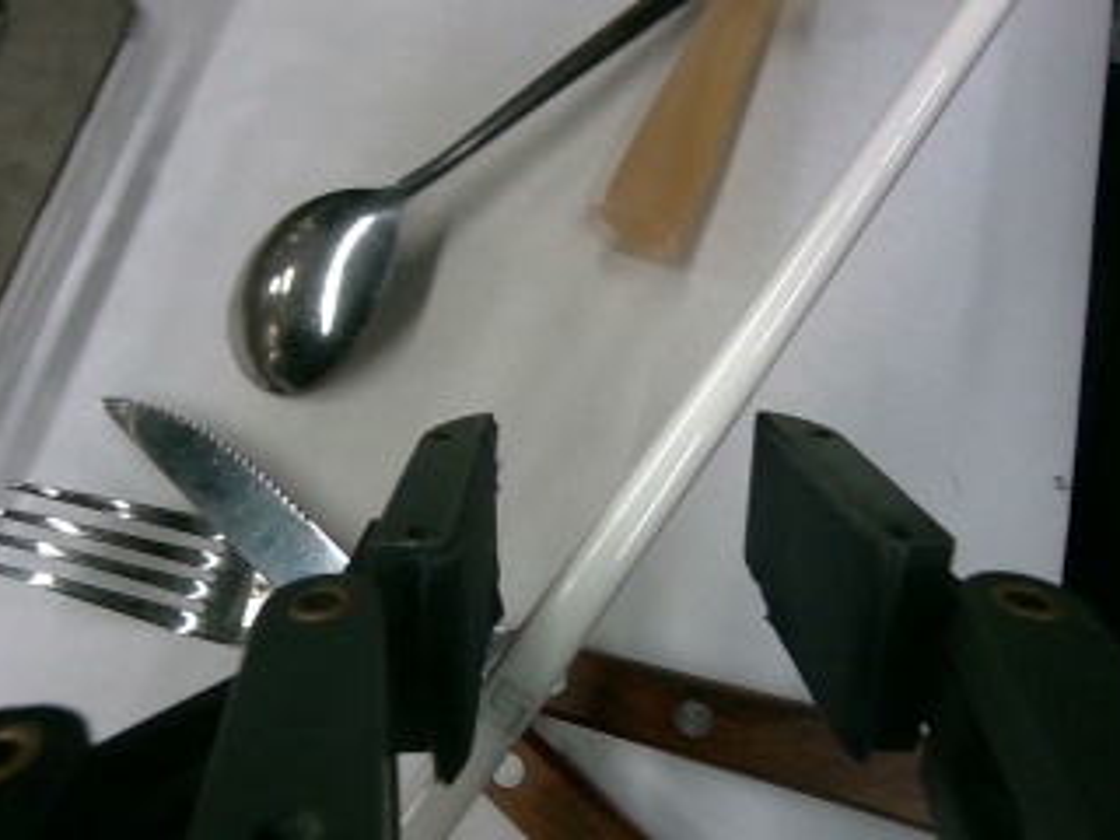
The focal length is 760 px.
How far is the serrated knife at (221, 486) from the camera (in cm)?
16.1
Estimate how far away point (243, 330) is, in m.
0.172
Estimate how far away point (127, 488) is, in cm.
17.0
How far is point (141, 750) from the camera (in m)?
0.061
